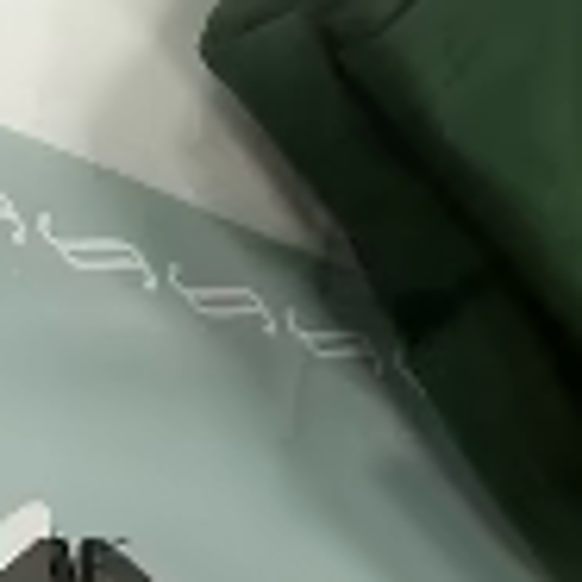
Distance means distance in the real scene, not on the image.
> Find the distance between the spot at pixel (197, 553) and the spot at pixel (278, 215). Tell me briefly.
About 8.2 cm, straight-line.
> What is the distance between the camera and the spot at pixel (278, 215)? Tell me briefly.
It's 35.9 cm away.
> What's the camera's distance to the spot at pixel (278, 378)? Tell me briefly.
It's 35.5 cm away.
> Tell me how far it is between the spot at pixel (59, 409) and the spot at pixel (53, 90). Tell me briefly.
They're about 6.9 cm apart.
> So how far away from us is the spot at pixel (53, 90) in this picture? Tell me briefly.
The depth is 32.4 cm.
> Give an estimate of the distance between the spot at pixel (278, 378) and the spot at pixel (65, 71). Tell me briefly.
The distance is about 8.7 cm.
